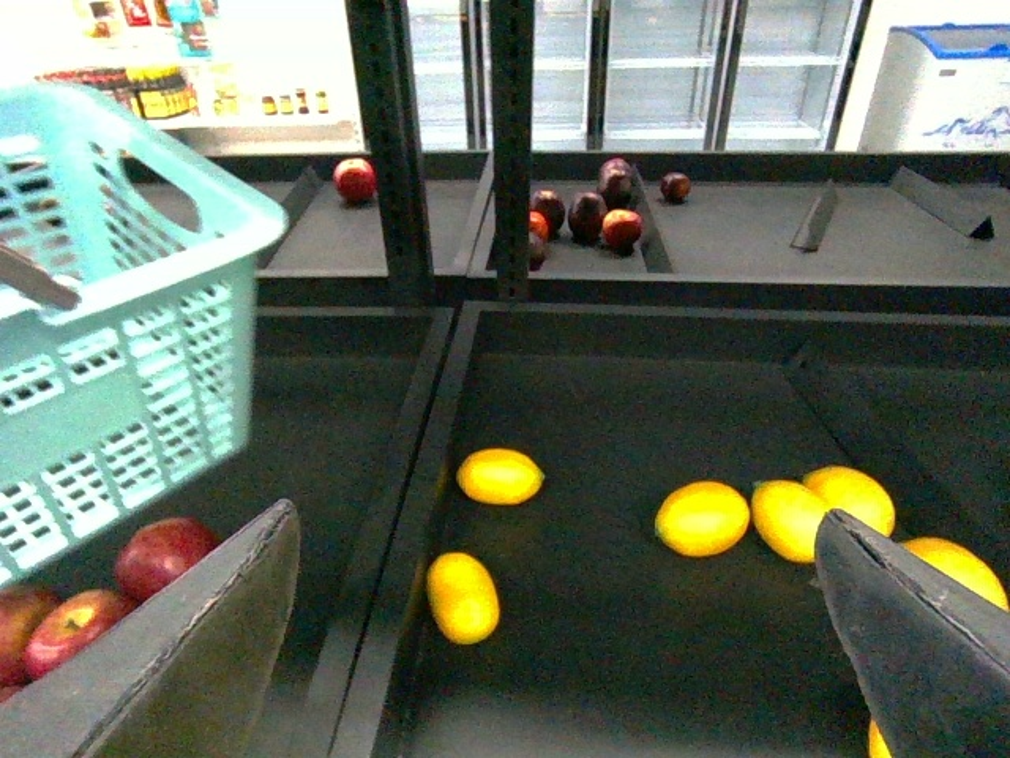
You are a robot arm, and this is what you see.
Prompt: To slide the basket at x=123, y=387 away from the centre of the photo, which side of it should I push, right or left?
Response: right

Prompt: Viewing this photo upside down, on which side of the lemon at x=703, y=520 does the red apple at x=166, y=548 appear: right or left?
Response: right

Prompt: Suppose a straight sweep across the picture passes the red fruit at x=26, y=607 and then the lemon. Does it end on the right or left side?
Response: right

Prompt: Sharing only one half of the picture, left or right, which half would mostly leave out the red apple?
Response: right

